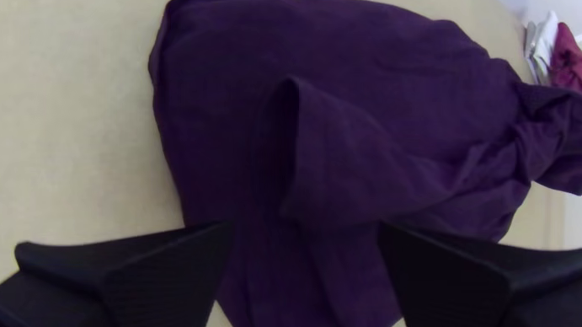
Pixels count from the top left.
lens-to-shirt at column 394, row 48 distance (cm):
20.8
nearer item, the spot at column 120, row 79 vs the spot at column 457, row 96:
spot at column 120, row 79
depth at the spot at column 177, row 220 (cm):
14.5
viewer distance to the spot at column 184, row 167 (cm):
14.5
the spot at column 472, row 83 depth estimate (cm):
26.0
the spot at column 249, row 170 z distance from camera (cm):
15.5
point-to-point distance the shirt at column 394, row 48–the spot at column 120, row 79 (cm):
19.6
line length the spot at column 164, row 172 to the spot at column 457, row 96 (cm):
26.1
